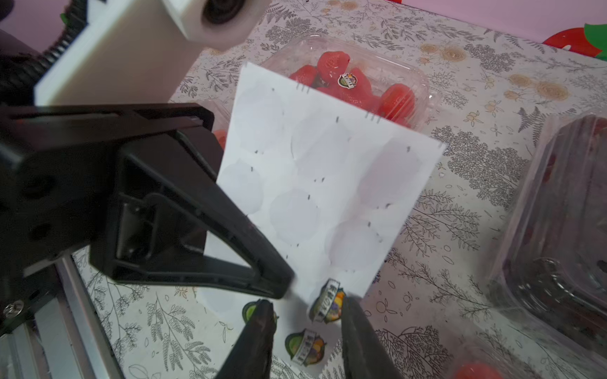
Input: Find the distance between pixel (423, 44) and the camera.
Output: Approx. 16.9 in
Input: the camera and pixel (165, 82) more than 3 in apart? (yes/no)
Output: Yes
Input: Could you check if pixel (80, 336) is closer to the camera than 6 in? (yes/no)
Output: No
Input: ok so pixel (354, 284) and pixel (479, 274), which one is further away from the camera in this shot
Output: Pixel (479, 274)
